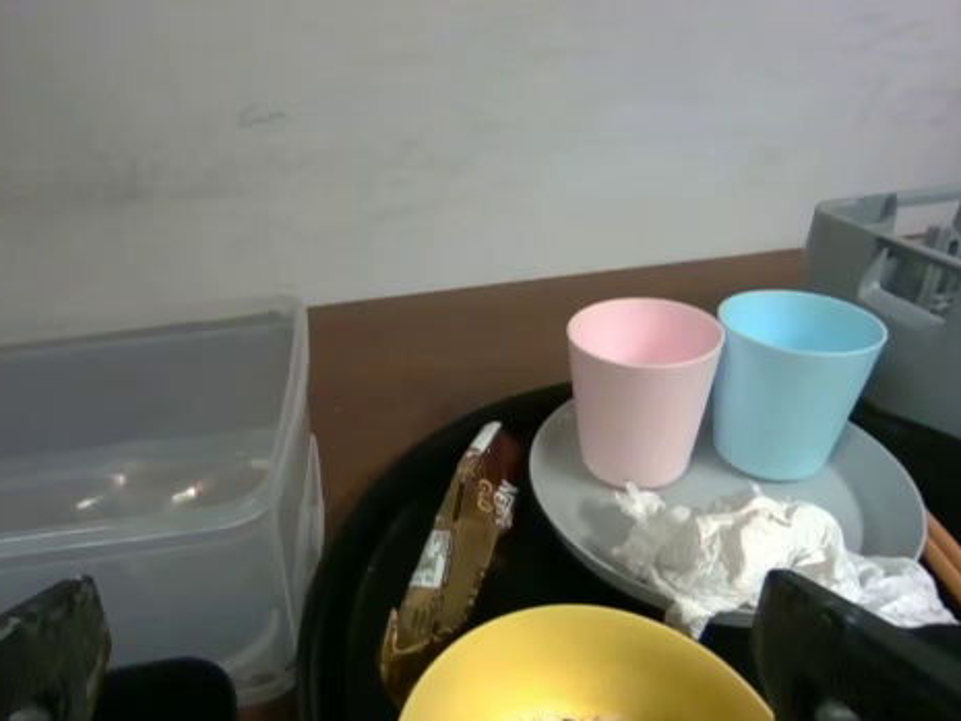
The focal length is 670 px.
What is the lateral distance, with direction, from the gripper tips to the white napkin @ (703, 554)? Give it in m.
0.105 right
How far do the fingertips need to slide left or right to match up with the light-blue cup @ (780, 370)? Give it in m.
0.161 right
Which way to the pink cup @ (647, 341) from the tool tip, left or right?
right
For alignment with the brown wrapper @ (472, 519), what lateral step should the arm take? Give it in m.
0.017 right
Tell me the along-axis distance from the gripper's tips to the white napkin @ (703, 554). Give it in m. Just the number.
0.134
